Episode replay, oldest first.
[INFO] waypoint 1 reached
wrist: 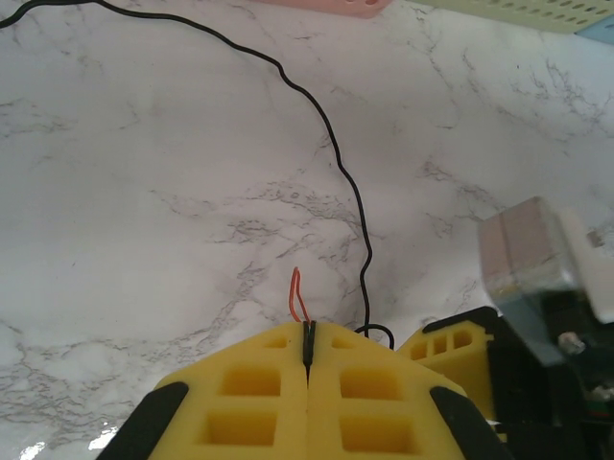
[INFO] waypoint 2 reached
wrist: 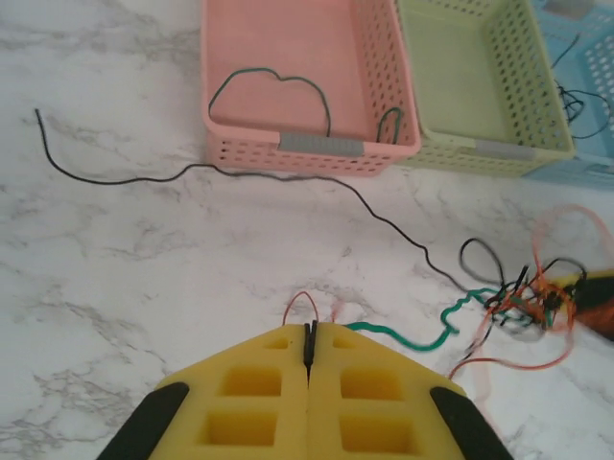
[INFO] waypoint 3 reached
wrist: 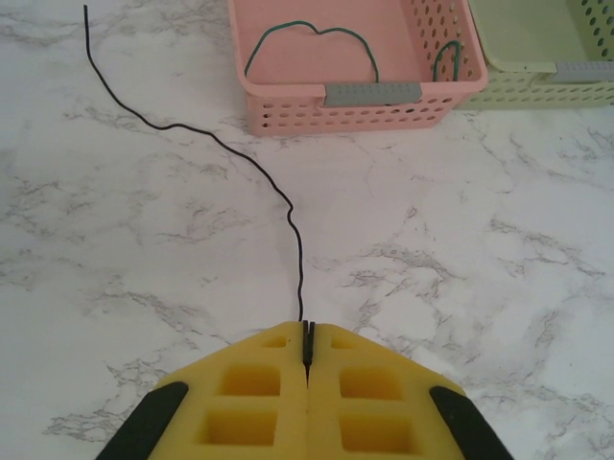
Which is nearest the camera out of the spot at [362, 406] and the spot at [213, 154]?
The spot at [362, 406].
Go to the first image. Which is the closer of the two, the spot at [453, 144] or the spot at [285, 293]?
The spot at [285, 293].
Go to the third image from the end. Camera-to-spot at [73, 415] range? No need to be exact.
189 mm.
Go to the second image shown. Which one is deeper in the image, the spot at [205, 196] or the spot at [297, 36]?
The spot at [297, 36].
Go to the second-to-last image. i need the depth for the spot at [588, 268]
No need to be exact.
499 mm.
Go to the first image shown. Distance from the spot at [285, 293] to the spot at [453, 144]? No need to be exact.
178 mm.
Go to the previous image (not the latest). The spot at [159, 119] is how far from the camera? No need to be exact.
382 mm.
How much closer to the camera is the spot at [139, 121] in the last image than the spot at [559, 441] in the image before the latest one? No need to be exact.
55 mm.
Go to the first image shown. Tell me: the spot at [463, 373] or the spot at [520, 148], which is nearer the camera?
The spot at [463, 373].
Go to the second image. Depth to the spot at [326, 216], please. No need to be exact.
405 mm.
